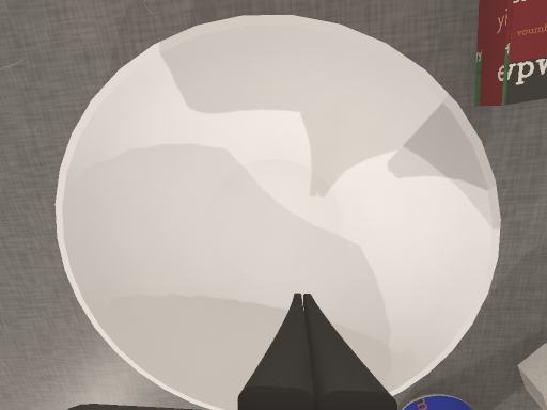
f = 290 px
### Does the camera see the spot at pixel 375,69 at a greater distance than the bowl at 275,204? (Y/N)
N

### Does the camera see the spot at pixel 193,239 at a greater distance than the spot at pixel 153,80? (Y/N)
Y

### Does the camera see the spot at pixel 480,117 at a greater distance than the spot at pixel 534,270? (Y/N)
N

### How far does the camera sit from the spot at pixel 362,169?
14.6 centimeters

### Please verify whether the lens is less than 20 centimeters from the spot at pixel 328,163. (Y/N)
Y

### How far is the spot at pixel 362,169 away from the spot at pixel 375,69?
5.3 centimeters

